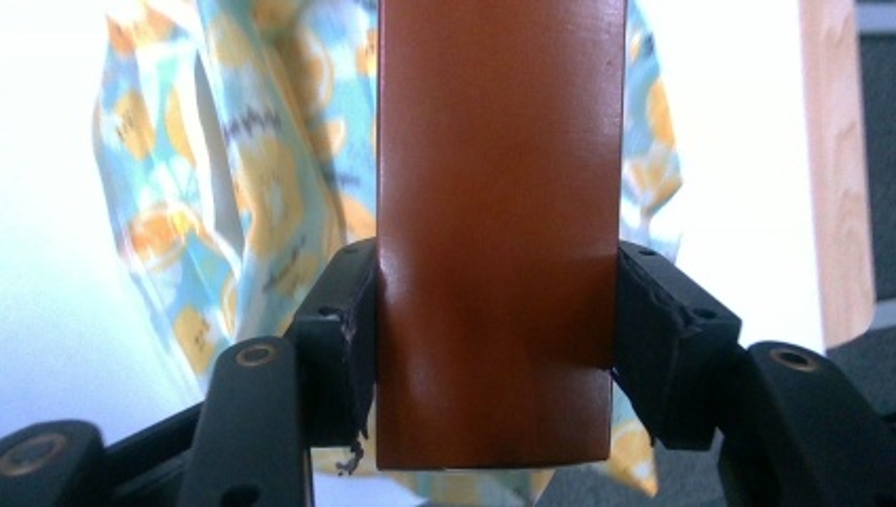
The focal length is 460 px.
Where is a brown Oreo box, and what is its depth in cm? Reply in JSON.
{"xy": [499, 132], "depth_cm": 8.0}
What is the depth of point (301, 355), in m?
0.066
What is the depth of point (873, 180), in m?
1.161
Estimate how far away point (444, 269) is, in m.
0.079
